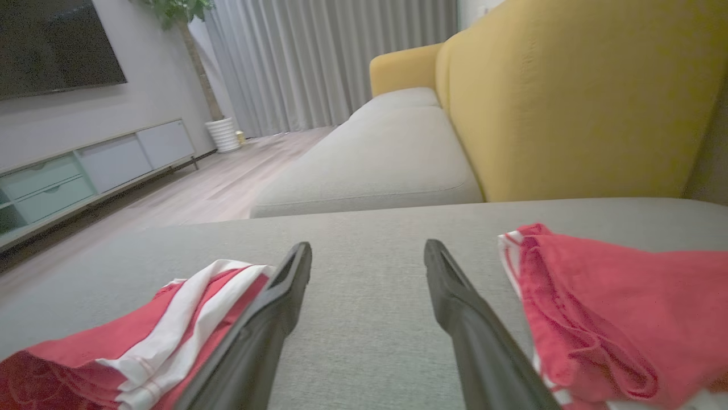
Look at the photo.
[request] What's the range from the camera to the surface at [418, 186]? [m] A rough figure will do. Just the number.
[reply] 0.60
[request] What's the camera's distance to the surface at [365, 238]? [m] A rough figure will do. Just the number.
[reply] 0.36
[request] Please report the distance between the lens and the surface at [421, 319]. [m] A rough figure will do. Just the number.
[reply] 0.23
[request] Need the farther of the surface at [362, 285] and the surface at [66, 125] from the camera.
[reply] surface at [66, 125]
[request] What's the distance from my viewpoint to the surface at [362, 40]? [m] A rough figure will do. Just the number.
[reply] 3.26
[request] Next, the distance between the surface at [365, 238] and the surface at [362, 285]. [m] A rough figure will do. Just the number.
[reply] 0.09
